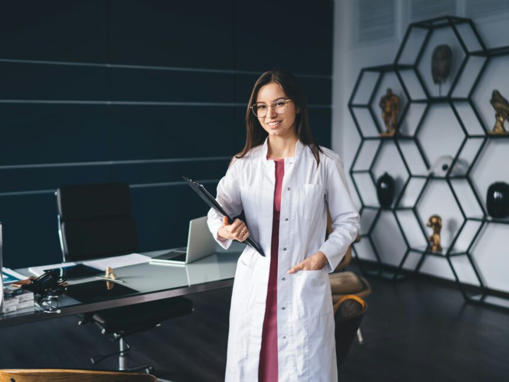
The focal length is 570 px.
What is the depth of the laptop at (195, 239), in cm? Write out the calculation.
Endpoints: (149, 262), (213, 238)
True span ≈ 34.1 cm
Span in the image = √((213 - 149)² + (262 - 238)²) = 68 px
Depth = focal length · true span / span in the image = 570 · 34.1 / 68 = 285.8 cm
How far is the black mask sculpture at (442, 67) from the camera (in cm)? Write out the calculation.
Endpoints: (440, 44), (440, 85)
True span ≈ 34.4 cm
Span in the image = 85 - 44 = 41 px
Depth = focal length · true span / span in the image = 570 · 34.4 / 41 = 478.2 cm
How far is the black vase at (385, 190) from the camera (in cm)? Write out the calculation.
Endpoints: (384, 173), (388, 207)
True span ≈ 32.5 cm
Span in the image = √((388 - 384)² + (207 - 173)²) = 34 px
Depth = focal length · true span / span in the image = 570 · 32.5 / 34 = 544.9 cm
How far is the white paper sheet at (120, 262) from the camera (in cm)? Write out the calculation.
Endpoints: (89, 266), (149, 256)
True span ≈ 30.4 cm
Span in the image = √((149 - 89)² + (266 - 256)²) = 61 px
Depth = focal length · true span / span in the image = 570 · 30.4 / 61 = 284.1 cm
